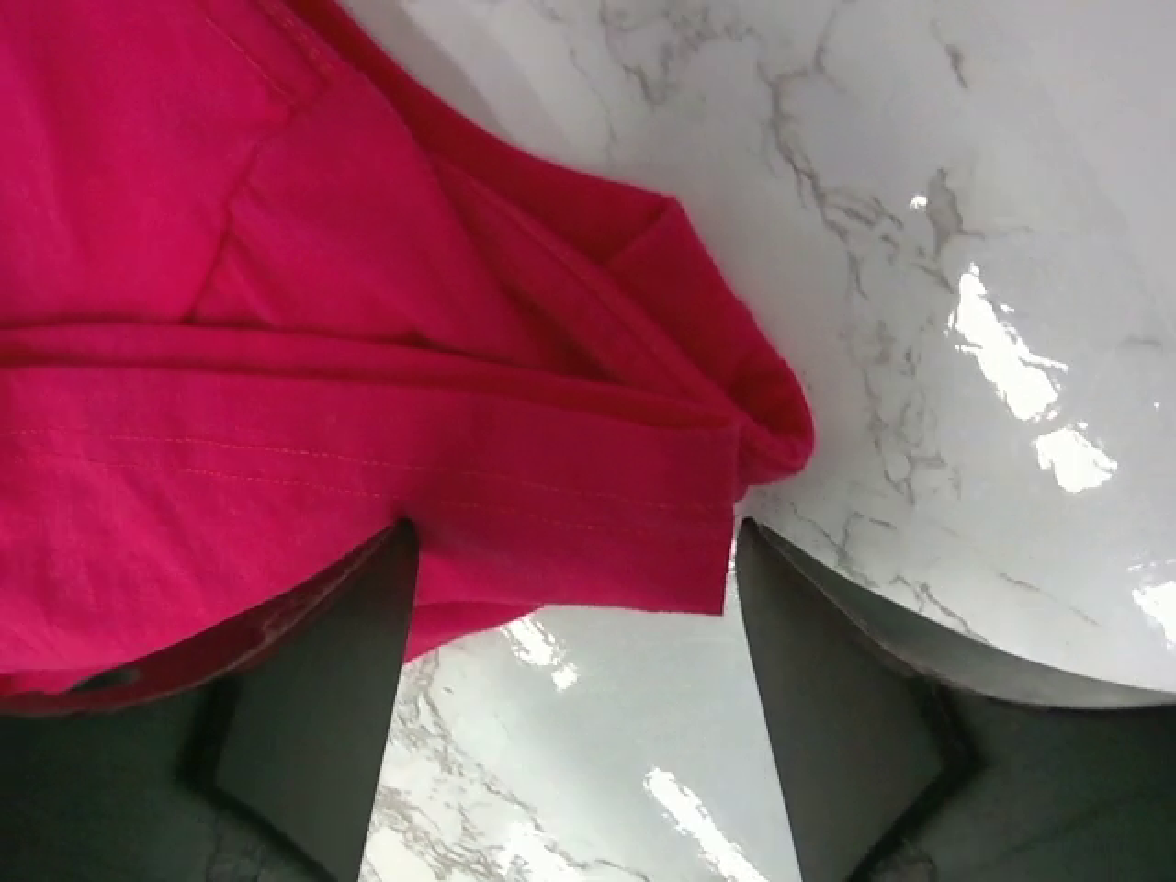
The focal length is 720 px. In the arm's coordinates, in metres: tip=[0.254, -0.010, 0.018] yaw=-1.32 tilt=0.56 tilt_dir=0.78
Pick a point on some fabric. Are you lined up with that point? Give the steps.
Fabric: pixel (307, 316)
Going straight down, the gripper lands at: (575, 543)
Gap right in the image ≈ -0.055 m
Gap up in the image ≈ 0.044 m
Image right, in the arm's axes = (cos(yaw), sin(yaw)) = (cos(-1.32), sin(-1.32)) = (0.248, -0.969)
Image up, in the arm's axes = (-sin(yaw), cos(yaw)) = (0.969, 0.248)
Move = gap right * image right + gap up * image up = -0.055 * (0.248, -0.969) + 0.044 * (0.969, 0.248) = (0.029, 0.064) m
Goal = tip + move = (0.254, -0.010) + (0.029, 0.064) = (0.283, 0.054) m
Length of the move = sqrt(0.029^2 + 0.064^2) = 0.070 m
Lined up (within 0.02 m)? 0.070 >= 0.02, so no
